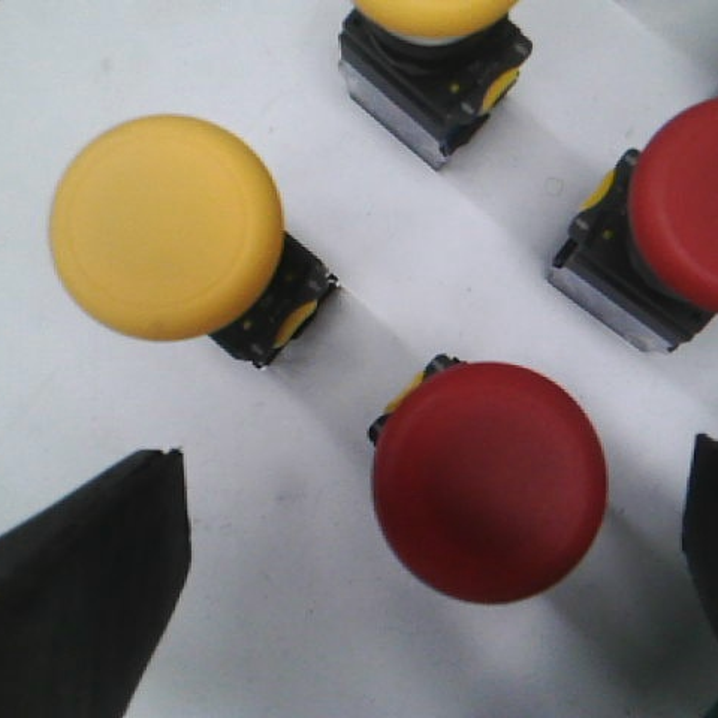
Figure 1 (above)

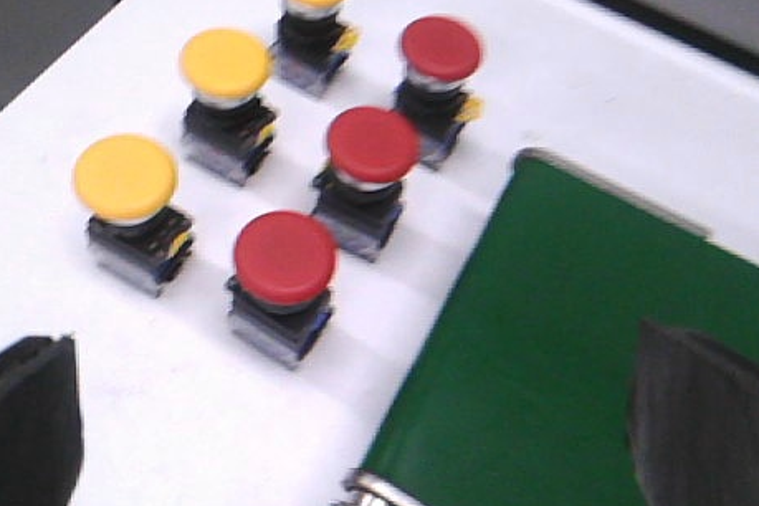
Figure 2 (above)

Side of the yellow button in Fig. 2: left.
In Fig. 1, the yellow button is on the left.
